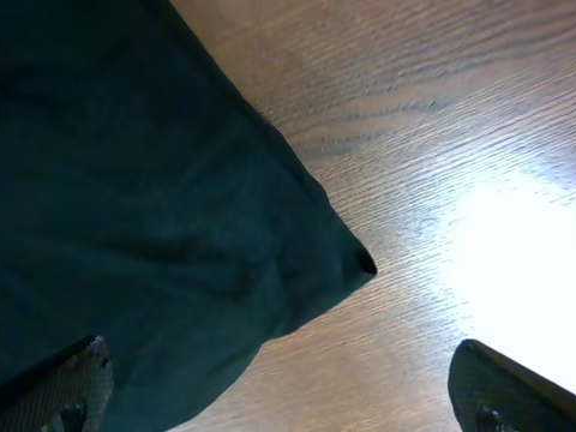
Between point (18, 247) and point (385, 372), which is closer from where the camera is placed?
point (18, 247)

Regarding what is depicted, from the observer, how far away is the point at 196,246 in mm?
215

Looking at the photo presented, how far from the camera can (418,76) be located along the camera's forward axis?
0.185m

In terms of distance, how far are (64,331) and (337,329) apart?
16.7 centimetres

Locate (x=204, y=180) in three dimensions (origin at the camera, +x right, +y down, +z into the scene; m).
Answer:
(-0.043, -0.018, 0.201)

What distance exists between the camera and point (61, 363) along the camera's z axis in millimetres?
75

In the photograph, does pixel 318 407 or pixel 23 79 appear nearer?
pixel 23 79

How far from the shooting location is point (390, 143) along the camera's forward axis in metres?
0.196

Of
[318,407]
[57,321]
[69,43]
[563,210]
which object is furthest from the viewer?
[318,407]

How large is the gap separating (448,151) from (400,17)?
0.069 m

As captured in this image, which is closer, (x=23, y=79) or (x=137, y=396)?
(x=23, y=79)

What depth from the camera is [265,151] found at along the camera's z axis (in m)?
0.197

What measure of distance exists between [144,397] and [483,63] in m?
0.274

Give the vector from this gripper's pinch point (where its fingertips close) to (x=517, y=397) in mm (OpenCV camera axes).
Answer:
(44, -2, -24)

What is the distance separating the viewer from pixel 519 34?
0.589ft

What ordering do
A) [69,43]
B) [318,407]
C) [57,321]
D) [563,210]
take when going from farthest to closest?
[318,407] > [57,321] > [563,210] > [69,43]

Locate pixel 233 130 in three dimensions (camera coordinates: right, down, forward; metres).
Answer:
(-0.027, -0.043, 0.193)

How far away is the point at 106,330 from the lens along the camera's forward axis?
23.4 cm

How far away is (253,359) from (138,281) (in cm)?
8.5

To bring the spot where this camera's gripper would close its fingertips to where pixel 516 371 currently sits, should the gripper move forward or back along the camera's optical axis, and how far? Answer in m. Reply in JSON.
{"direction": "back", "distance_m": 0.020}

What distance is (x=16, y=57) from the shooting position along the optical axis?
18.0 centimetres

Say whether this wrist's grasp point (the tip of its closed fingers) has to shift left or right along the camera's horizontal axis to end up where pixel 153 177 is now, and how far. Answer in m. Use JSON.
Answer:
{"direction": "left", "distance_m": 0.068}

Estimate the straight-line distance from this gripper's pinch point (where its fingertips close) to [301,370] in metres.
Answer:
0.164

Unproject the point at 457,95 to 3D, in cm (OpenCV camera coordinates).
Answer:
(8.2, -5.8, 18.9)

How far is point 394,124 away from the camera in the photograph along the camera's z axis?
19.3cm

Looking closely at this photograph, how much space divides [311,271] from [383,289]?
0.044m

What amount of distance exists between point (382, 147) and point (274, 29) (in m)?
0.076
